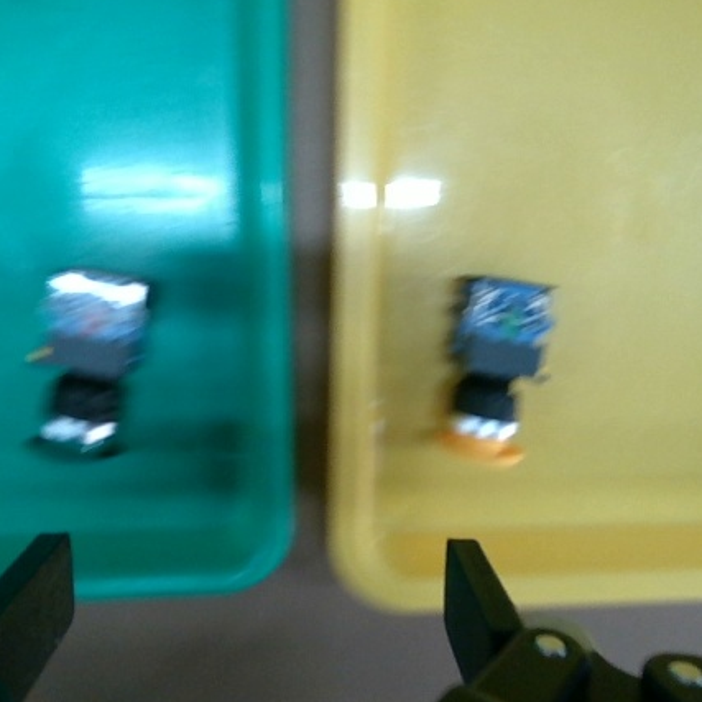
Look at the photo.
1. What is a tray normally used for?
Holding or carrying items
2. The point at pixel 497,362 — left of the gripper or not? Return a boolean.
False
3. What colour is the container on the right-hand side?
It is yellow.
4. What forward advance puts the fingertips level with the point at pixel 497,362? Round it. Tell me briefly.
Still 11 centimeters.
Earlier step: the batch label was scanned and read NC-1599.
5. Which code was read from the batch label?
The batch label read NC-1599.
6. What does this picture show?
It is a blurry overhead view of two shallow trays side by side, each holding a small electronic-looking part, with dark gripper fingers at the bottom edge.
